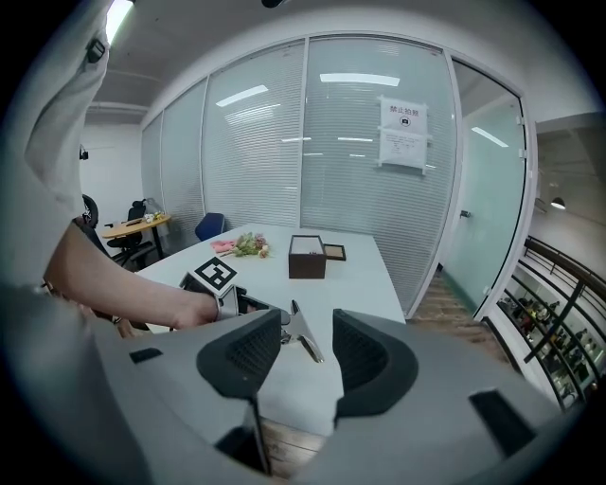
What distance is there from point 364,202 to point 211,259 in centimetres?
94.9

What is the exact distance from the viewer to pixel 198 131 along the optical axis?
42.77 inches

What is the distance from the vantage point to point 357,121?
0.748 metres

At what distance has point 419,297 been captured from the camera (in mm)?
1015

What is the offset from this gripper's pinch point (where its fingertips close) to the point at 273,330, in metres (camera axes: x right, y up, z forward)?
(-0.016, -0.009, -0.017)

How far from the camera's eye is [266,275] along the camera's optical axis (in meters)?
0.510

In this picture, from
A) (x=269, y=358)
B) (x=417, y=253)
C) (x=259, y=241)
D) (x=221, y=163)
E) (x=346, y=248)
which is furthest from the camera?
(x=221, y=163)

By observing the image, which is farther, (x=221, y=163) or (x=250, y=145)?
(x=221, y=163)

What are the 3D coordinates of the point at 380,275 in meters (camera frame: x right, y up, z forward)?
(0.294, -0.135, 0.521)

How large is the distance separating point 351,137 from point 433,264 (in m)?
1.110

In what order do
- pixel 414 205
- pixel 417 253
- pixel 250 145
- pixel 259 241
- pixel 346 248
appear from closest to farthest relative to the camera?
pixel 259 241 → pixel 346 248 → pixel 414 205 → pixel 417 253 → pixel 250 145

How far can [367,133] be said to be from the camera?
2.486 ft

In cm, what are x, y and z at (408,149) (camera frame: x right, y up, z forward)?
(65.3, 58.5, 70.1)

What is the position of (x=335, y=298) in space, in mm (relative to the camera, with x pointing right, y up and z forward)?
(90, -173, 406)

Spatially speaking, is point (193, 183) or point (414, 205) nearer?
point (414, 205)

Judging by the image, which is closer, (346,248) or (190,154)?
(346,248)

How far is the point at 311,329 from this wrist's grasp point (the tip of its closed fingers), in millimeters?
255

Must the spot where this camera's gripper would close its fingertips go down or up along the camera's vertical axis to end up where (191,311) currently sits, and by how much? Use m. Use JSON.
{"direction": "down", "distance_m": 0.047}

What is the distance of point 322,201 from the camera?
100.6 cm

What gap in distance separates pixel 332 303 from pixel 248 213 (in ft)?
3.643

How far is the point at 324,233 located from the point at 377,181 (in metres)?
0.504

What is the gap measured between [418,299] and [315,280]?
3.848ft

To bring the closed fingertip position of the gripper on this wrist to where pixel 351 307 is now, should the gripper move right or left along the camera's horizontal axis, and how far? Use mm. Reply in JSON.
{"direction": "right", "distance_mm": 137}

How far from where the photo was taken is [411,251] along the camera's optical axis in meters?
0.931

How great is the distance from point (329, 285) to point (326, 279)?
0.032 metres

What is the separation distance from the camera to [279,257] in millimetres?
644

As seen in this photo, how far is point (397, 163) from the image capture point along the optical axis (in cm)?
75.8
